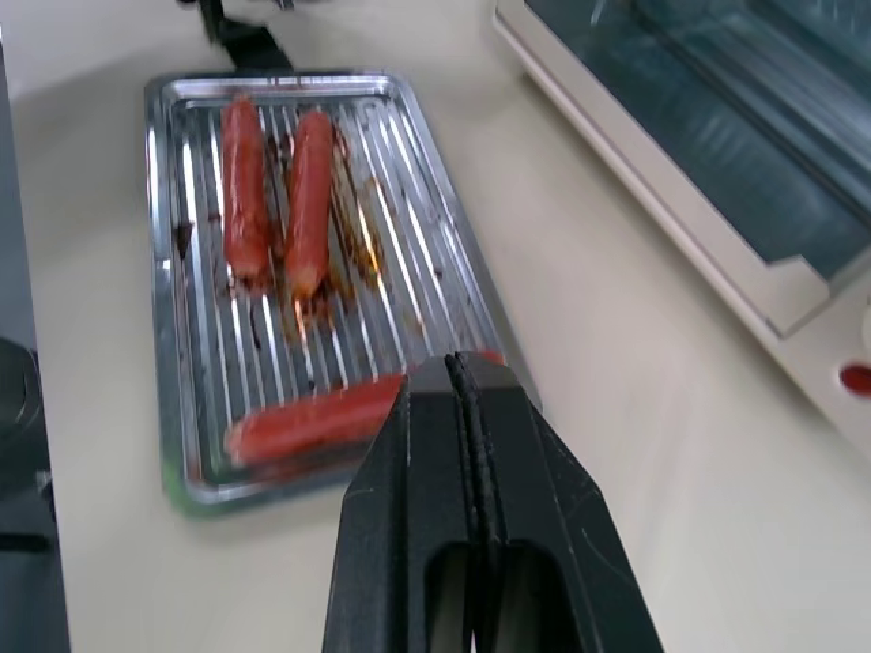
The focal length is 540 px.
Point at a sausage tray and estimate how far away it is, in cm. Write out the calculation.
Position in the image: (237, 353)
Edge pixels: (152, 297), (491, 280)
Size in pixels = √((491 − 152)² + (297 − 280)²) = 339 px
Real size ≈ 14.7 cm
Distance = focal length × real size ÷ size in pixels = 540 × 14.7 ÷ 339 = 23.4 cm
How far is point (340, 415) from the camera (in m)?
0.196
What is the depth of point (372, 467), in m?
0.069
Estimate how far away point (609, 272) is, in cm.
28.6
